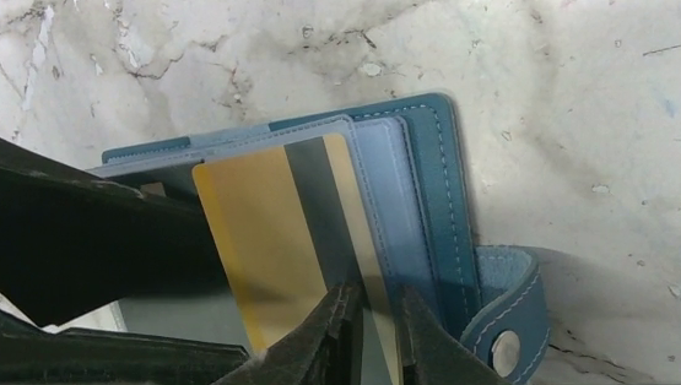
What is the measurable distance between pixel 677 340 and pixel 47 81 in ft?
0.829

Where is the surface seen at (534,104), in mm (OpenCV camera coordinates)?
(45, -20, 120)

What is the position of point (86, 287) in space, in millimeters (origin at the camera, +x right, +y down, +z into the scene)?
(-81, 31, 177)

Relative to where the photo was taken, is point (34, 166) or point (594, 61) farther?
point (34, 166)

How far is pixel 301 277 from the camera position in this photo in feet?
0.530

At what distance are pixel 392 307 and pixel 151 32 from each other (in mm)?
126

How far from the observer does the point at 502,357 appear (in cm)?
11.6

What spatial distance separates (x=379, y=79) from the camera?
0.143 meters

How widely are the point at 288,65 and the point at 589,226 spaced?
0.313 ft

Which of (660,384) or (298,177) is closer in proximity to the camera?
(660,384)

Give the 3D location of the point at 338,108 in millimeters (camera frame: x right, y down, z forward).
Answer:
(0, -24, 154)

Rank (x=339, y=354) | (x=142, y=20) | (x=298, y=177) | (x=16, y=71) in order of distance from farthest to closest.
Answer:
1. (x=16, y=71)
2. (x=142, y=20)
3. (x=298, y=177)
4. (x=339, y=354)

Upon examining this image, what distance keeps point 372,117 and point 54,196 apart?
93mm

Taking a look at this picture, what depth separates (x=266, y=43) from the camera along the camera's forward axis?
0.164m

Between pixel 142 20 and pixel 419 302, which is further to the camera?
pixel 142 20

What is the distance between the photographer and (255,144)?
162 millimetres

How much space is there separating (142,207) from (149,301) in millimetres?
44

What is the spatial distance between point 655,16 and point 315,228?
0.323 feet

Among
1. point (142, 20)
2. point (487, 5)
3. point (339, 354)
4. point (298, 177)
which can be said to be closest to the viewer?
point (339, 354)

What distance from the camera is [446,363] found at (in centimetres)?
8.4

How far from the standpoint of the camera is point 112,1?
0.663 feet

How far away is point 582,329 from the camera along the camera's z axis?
0.412 feet

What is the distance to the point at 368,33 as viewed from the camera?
0.142 m
